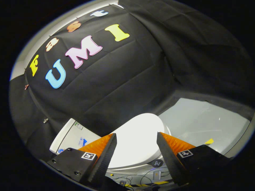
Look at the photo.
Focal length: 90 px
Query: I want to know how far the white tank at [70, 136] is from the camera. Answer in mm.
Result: It's about 388 mm away.
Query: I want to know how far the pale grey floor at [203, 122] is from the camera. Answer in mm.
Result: It's about 466 mm away.
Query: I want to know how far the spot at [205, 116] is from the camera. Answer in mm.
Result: It's about 492 mm away.
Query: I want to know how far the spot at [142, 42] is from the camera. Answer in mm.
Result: It's about 719 mm away.
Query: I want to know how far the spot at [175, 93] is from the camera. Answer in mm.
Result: It's about 956 mm away.
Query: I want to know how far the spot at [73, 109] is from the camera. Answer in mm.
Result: It's about 876 mm away.
